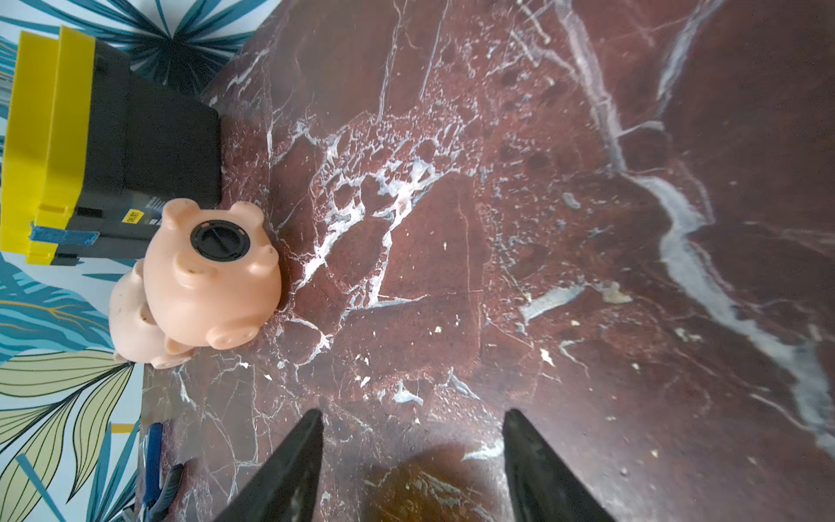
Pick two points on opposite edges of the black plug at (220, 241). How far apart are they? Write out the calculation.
Physical size ~ 3.9 cm
Edge pixels: (220, 219), (220, 262)
Apparent size = 262 - 219 = 43 px
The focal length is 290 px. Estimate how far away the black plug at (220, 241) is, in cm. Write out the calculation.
Distance = focal length * physical size / apparent size = 290 * 3.9 / 43 = 26.3 cm
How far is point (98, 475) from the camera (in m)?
0.565
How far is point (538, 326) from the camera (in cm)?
15.6
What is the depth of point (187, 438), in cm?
42.5
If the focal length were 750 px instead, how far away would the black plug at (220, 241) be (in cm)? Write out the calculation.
Distance = focal length * physical size / apparent size = 750 * 3.9 / 43 = 68.0 cm
